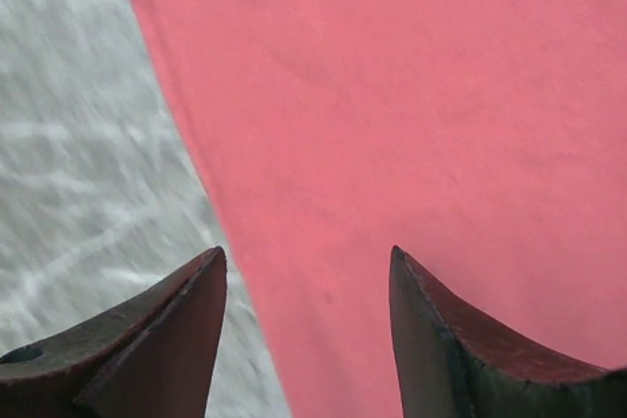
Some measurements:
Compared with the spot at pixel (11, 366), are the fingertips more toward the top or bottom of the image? Top.
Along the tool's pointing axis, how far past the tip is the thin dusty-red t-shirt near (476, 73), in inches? 4.9 in.
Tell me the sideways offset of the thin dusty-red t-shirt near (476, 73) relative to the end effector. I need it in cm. 7.6 cm right.
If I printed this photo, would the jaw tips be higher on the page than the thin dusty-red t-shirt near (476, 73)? No.
